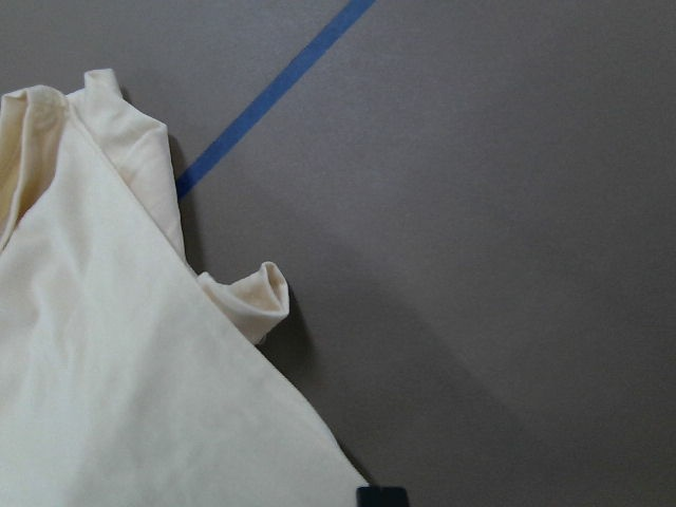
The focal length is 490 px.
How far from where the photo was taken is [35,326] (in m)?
0.225

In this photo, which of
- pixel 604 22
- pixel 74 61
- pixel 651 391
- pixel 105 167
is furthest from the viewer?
pixel 74 61

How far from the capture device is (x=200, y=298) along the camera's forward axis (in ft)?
0.653

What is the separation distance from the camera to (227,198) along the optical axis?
23.2 cm

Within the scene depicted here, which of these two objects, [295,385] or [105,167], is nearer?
[295,385]

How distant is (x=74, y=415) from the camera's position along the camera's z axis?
208 mm

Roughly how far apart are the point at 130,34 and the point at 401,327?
21.9 cm

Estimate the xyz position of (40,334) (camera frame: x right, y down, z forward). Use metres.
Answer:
(-0.136, 0.037, 0.222)

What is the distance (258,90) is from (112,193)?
8.4 centimetres

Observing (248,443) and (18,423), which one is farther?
(18,423)

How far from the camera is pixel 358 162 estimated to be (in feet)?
0.713

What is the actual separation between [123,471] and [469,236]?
0.563ft

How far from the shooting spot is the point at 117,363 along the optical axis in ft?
0.672

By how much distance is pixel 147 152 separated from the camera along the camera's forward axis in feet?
0.758

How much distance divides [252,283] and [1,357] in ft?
0.439

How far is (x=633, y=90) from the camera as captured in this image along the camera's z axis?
0.629ft

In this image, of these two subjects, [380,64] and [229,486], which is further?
[380,64]

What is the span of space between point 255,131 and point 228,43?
0.053 metres

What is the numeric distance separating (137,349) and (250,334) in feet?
0.155

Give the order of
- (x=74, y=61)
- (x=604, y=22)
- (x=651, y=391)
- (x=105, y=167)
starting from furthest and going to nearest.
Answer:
(x=74, y=61) > (x=105, y=167) > (x=604, y=22) > (x=651, y=391)

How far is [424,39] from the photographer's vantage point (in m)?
0.221

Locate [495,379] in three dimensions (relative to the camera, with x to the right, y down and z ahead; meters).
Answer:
(0.059, 0.048, 0.184)

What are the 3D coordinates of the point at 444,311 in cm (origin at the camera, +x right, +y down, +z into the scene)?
(4.2, 2.4, 19.4)
